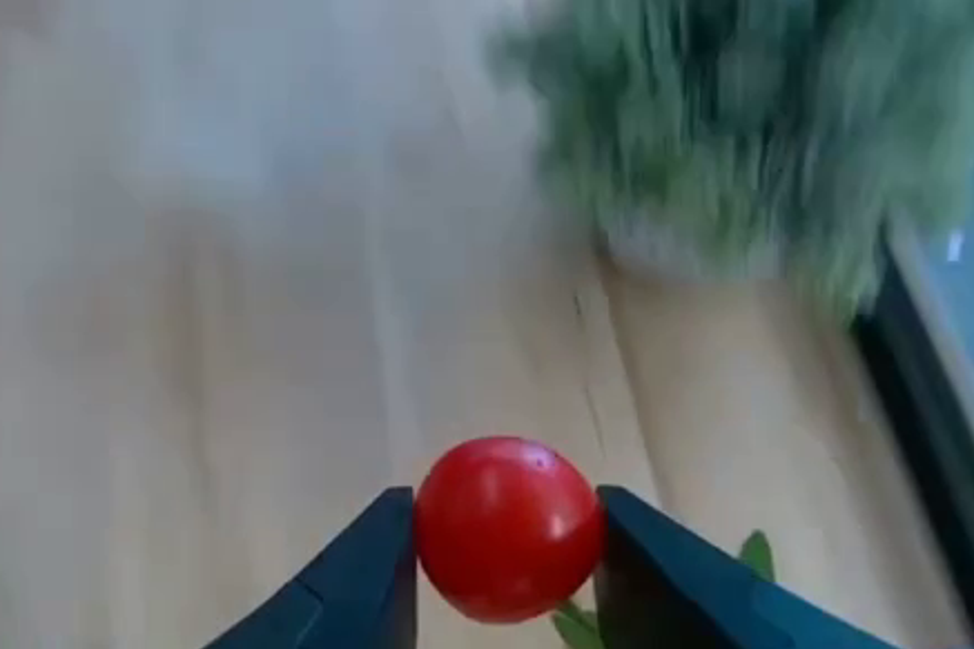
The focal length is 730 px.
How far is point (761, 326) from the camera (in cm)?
28.3
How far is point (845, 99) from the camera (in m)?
0.22
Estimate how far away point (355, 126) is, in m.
0.29
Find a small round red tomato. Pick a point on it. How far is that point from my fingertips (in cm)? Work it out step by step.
Where the fingertips would meet: pixel (510, 522), depth: about 10.9 cm
Small round red tomato: pixel (509, 529), depth: about 9.1 cm
Ahead = object depth - fingertip depth = 9.1 - 10.9 = -1.8 cm
Right of the fingertips: about -0.2 cm
Down from the fingertips: about -0.2 cm
Total distance = sqrt(ahead^2 + right^2 + down^2) = sqrt((-1.8)^2 + (-0.2)^2 + (-0.2)^2) = 1.8 cm
